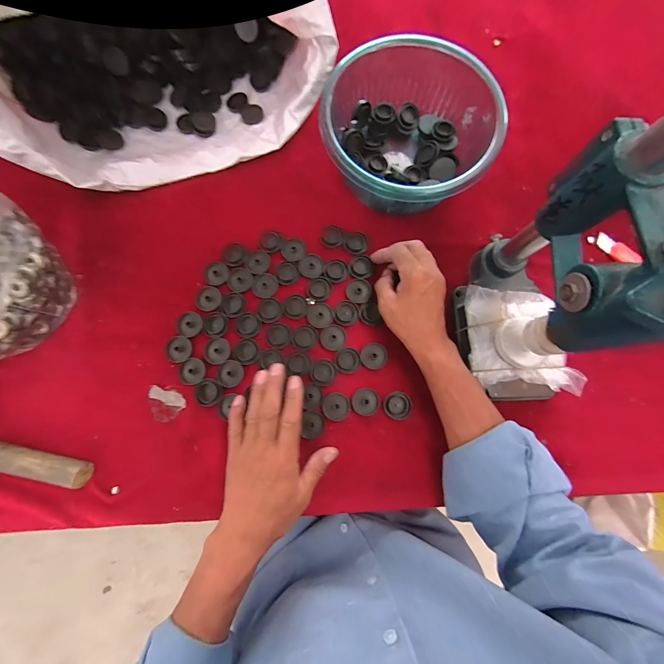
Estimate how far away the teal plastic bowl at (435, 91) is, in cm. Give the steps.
Edges: (318, 124), (508, 124)
Physical size ≈ 24.6 cm
Apparent size = 508 - 318 = 190 px
Focal length ≈ 300 px
Distance = focal length · physical size / apparent size = 300 · 24.6 / 190 = 38.8 cm
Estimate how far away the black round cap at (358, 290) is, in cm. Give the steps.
Edges: (345, 291), (372, 291)
Physical size ≈ 3.5 cm
Apparent size = 372 - 345 = 27 px
Distance = focal length · physical size / apparent size = 300 · 3.5 / 27 = 38.9 cm
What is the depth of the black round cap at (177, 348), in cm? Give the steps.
Edges: (179, 335), (179, 363)
Physical size ≈ 3.5 cm
Apparent size = 363 - 335 = 28 px
Distance = focal length · physical size / apparent size = 300 · 3.5 / 28 = 37.5 cm
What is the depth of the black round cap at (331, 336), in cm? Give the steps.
Edges: (319, 337), (346, 337)
Physical size ≈ 3.5 cm
Apparent size = 346 - 319 = 27 px
Distance = focal length · physical size / apparent size = 300 · 3.5 / 27 = 38.9 cm
